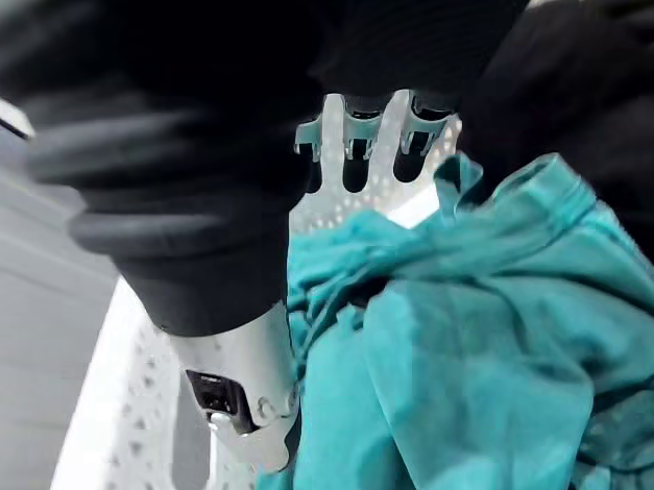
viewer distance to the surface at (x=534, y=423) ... 10.3 centimetres
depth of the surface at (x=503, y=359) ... 12.0 centimetres
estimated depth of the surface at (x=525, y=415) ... 10.5 centimetres
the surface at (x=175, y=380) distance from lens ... 23.1 centimetres
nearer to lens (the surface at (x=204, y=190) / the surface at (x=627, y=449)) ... the surface at (x=204, y=190)
